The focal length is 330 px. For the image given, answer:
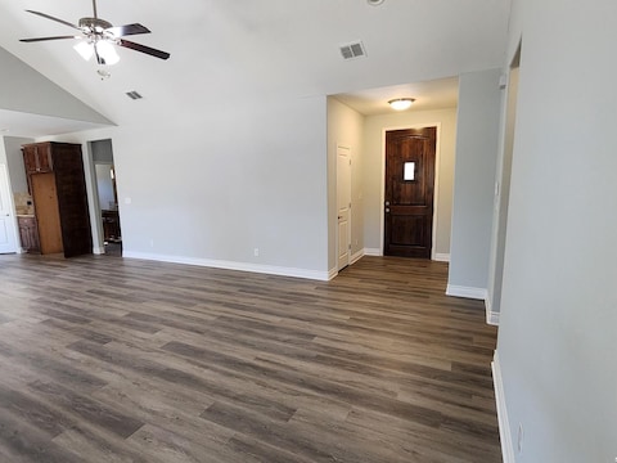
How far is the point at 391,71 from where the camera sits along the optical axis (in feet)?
13.7

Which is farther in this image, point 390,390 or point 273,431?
point 390,390

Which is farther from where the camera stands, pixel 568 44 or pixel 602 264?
pixel 568 44

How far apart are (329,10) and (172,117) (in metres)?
3.71

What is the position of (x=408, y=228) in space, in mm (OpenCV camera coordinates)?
(1959, -68, 6644)

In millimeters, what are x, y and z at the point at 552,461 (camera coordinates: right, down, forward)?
(773, 731, 1086)

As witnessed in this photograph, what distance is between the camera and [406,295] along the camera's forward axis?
177 inches

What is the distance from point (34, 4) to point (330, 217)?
4.66m

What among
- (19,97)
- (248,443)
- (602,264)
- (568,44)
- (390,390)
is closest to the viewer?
(602,264)

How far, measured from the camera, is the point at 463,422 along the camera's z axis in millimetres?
2150

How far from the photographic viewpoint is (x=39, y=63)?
202 inches

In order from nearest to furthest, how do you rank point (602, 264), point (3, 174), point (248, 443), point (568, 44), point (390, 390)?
point (602, 264), point (568, 44), point (248, 443), point (390, 390), point (3, 174)

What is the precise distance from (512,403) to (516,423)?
155 millimetres

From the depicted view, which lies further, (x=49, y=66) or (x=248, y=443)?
(x=49, y=66)

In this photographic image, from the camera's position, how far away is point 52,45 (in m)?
4.66

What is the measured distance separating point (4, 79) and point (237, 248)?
4.39 meters

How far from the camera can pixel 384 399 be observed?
2.38m

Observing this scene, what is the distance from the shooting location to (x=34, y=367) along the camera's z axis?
2.79 meters

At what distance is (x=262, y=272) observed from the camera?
5651mm

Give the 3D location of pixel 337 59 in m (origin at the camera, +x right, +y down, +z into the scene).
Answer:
(0.34, -2.10, 4.07)

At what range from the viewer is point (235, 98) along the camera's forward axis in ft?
17.0

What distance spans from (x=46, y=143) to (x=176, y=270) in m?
4.16

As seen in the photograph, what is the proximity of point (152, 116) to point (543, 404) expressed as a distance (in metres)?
6.67
